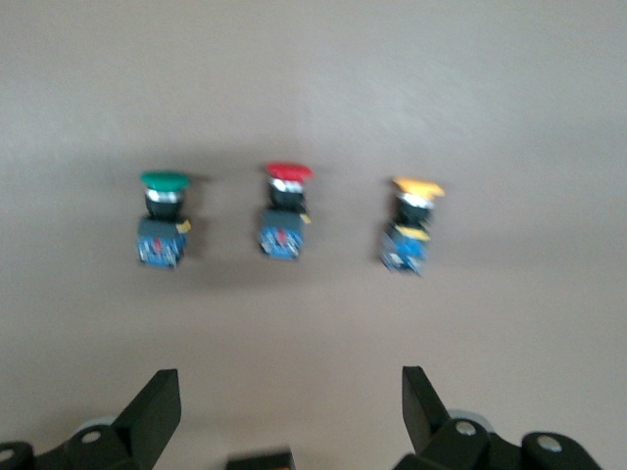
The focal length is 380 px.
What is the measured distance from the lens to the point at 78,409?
38.7cm

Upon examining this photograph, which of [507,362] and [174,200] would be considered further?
[507,362]

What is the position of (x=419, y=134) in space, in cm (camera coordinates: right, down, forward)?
(9.1, -8.9, 33.0)

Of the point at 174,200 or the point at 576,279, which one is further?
the point at 576,279

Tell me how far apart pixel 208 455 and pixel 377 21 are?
45.7 centimetres

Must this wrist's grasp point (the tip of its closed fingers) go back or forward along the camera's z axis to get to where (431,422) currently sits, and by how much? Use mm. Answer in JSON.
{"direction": "back", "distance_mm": 51}

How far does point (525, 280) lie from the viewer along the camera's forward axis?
0.369 meters

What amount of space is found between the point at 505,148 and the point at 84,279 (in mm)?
403

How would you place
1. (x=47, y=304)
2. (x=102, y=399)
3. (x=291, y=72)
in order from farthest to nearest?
(x=102, y=399), (x=47, y=304), (x=291, y=72)

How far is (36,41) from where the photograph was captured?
299 millimetres

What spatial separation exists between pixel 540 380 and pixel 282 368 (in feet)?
0.896

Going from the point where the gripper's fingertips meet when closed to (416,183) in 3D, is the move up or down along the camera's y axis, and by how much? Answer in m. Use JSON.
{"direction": "up", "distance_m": 0.104}

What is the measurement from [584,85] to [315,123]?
0.234 m

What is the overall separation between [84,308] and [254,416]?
20.1 cm

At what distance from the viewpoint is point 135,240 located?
34.5 cm

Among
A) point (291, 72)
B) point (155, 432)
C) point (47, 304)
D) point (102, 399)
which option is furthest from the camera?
point (102, 399)

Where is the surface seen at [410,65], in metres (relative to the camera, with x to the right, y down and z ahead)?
(0.079, -0.143, 0.315)

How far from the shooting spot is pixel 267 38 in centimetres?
30.5

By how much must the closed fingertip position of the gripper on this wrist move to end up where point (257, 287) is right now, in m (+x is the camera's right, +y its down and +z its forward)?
(-0.045, -0.011, 0.197)

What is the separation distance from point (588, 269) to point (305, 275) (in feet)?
0.911

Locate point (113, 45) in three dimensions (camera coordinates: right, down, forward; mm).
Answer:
(-163, -154, 302)

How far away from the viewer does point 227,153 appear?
1.074 ft

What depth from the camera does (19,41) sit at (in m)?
0.299

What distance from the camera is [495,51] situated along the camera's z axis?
314 mm

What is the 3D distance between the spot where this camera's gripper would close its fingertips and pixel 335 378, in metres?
0.244

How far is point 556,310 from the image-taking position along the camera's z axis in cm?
37.9

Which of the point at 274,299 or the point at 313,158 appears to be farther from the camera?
the point at 274,299
